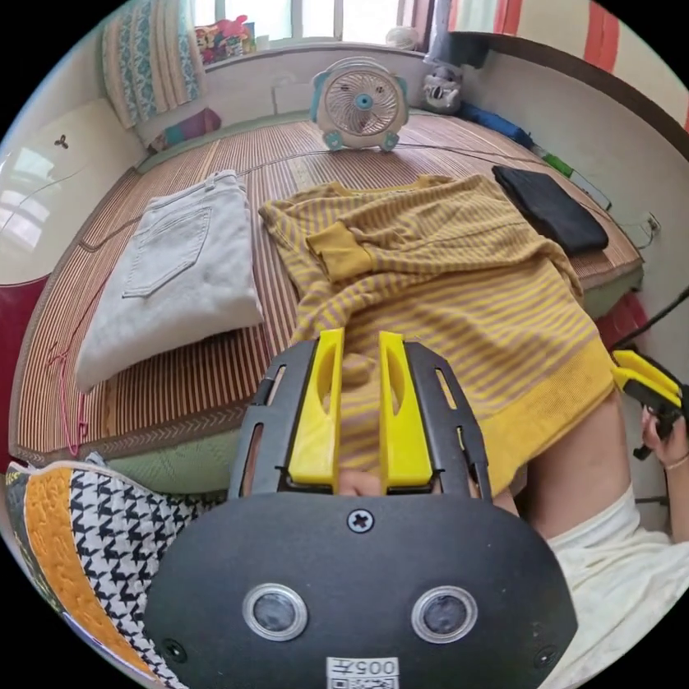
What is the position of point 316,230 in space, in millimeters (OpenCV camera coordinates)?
(-48, -187, 355)

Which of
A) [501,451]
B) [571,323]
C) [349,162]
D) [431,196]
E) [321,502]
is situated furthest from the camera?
[349,162]

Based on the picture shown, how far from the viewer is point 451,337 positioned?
28.0 centimetres

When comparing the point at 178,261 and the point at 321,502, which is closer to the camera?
the point at 321,502

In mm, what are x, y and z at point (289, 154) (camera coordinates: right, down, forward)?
(-174, -559, 543)

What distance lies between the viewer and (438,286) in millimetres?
310

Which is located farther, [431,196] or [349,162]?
[349,162]

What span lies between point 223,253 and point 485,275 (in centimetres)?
37.9

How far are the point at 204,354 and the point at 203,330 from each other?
0.08 metres

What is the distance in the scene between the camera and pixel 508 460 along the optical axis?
0.599 ft

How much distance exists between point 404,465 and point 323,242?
31.2cm

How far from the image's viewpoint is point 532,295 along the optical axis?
292mm

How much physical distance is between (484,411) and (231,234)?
36.7cm

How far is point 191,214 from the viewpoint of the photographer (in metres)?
0.26

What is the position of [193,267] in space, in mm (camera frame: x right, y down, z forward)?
(-171, -86, 223)

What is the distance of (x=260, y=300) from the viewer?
0.31m

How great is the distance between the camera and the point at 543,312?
269 mm

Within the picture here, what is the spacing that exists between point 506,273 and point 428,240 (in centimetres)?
14.8

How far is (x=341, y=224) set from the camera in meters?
0.32

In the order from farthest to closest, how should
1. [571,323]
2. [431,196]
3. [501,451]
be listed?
[431,196], [571,323], [501,451]

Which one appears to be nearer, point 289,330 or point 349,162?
point 289,330

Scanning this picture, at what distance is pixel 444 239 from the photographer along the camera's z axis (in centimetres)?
33.5

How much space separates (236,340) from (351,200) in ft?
1.05
